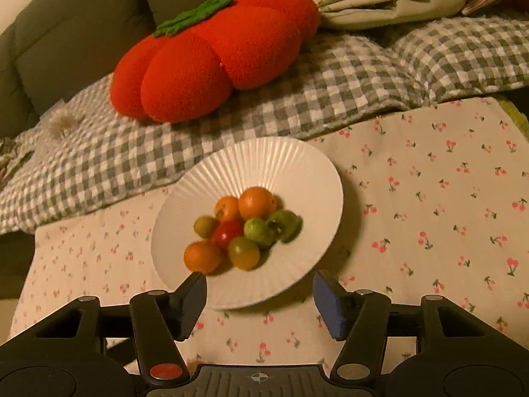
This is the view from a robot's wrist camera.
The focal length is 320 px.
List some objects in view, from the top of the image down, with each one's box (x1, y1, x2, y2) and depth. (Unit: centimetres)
white fluted bowl: [151, 137, 343, 310]; 33.8 cm
orange fruit: [238, 186, 277, 221]; 32.9 cm
orange fruit: [214, 196, 240, 223]; 34.9 cm
green tomato: [267, 209, 302, 243]; 30.1 cm
green tomato: [193, 216, 219, 239]; 34.0 cm
green tomato: [244, 218, 276, 248]; 31.0 cm
red tomato: [211, 220, 243, 252]; 32.3 cm
green tomato: [227, 236, 260, 271]; 29.7 cm
orange fruit: [183, 240, 223, 275]; 29.8 cm

